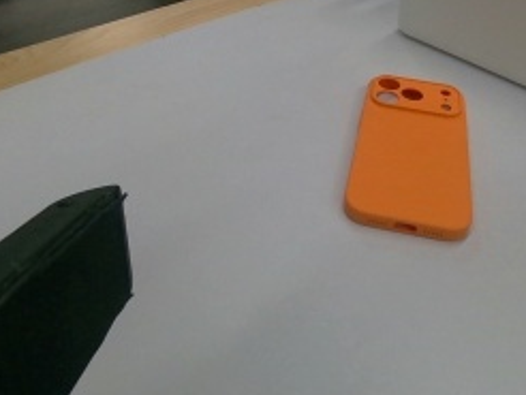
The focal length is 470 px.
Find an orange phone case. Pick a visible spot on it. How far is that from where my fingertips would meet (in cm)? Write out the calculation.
Where the fingertips would meet: at (343, 203), depth ≈ 11.4 cm
Orange phone case: at (409, 178), depth ≈ 28.6 cm
Ahead = object depth - fingertip depth = 28.6 - 11.4 = 17.2 cm
Right of the fingertips ≈ 5.5 cm
Down from the fingertips ≈ -0.4 cm
Straight-line distance = sqrt(ahead^2 + right^2 + down^2) = sqrt(17.2^2 + 5.5^2 + (-0.4)^2) = 18.1 cm
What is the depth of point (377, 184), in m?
0.281
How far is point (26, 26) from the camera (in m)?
1.665
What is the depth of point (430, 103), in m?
0.342
